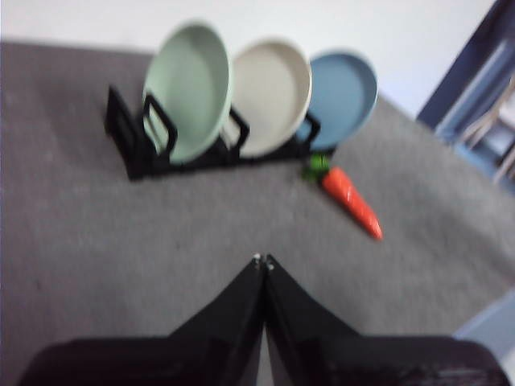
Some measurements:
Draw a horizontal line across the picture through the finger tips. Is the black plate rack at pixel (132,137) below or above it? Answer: Above.
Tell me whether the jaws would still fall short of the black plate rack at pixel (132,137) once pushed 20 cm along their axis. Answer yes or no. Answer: Yes.
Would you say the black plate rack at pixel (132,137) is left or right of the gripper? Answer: Left.
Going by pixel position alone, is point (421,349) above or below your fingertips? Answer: Below.
